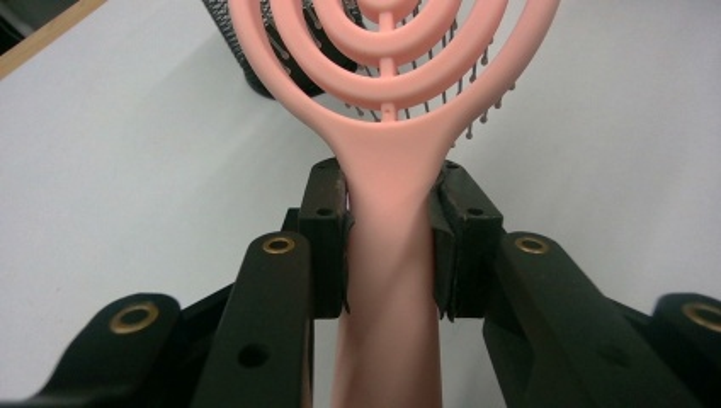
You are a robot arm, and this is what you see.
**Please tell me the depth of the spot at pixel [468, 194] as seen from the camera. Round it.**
around 0.08 m

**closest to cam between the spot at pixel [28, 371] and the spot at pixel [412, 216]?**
the spot at pixel [412, 216]

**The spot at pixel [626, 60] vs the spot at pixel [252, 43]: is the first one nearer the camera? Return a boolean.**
false

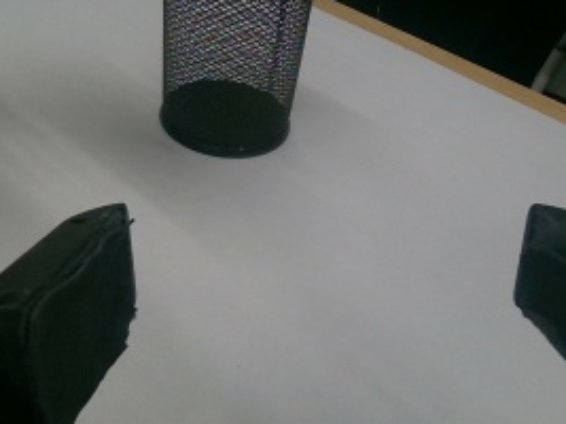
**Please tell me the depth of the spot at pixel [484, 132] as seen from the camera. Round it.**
around 0.35 m

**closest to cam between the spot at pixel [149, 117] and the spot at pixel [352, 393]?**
the spot at pixel [352, 393]

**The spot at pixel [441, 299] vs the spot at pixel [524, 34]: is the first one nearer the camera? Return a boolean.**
true

